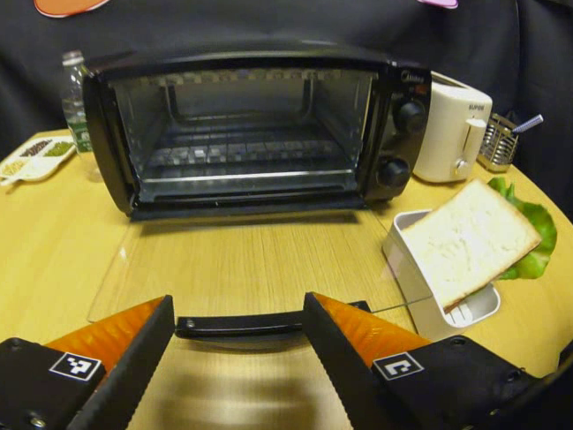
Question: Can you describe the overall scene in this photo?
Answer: A black toaster oven with its glass door open sits on a light wooden table against a dark backdrop. Around it are a white toaster, a clear bottle, a sectioned dish of small foods, a metal utensil holder, and a white container with sliced bread and a green leaf by it. Two black and orange gripper fingers reach in from the bottom edge.

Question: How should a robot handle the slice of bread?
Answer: It should grip the slice lightly by its edges so that the soft bread isn't crushed or torn.

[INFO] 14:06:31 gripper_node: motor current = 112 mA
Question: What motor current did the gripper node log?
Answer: The gripper node logged a motor current of 112 mA.

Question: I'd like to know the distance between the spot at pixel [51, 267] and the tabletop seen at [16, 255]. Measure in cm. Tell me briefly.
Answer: About 7.0 centimeters apart.

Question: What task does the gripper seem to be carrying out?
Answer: It seems to be opening or closing the toaster oven's door, as its fingers are on either side of the door's handle.

